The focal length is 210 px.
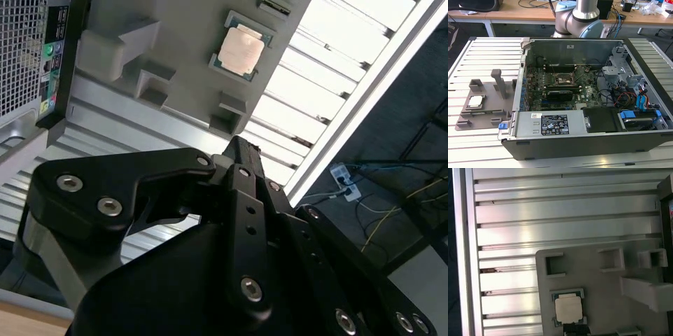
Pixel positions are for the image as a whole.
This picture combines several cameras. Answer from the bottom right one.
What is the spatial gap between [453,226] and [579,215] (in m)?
1.04

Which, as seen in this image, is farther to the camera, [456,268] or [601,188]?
[456,268]

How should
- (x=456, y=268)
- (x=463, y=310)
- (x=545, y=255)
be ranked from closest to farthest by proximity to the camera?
(x=545, y=255)
(x=463, y=310)
(x=456, y=268)

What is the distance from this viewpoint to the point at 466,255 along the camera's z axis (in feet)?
1.22

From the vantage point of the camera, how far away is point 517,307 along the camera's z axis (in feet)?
1.21

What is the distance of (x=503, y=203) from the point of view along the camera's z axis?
0.38 meters

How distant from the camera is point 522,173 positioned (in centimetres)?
37.9

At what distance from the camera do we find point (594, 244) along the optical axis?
0.37 m

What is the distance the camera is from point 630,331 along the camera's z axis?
0.34 metres

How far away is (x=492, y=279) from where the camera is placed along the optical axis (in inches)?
14.62

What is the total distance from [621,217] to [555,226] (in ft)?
0.39

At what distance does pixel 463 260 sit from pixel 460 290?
0.168 ft

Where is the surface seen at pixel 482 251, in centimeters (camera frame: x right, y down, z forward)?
(-13.6, -0.1, 37.3)

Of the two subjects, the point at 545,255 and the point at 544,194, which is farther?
the point at 544,194

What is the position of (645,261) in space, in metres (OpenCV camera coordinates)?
(0.138, 0.015, 0.343)

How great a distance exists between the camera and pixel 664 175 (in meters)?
0.38

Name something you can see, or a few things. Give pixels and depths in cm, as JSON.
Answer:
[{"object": "grey tray", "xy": [606, 292], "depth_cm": 36.6}]

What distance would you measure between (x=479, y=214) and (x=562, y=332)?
0.823ft
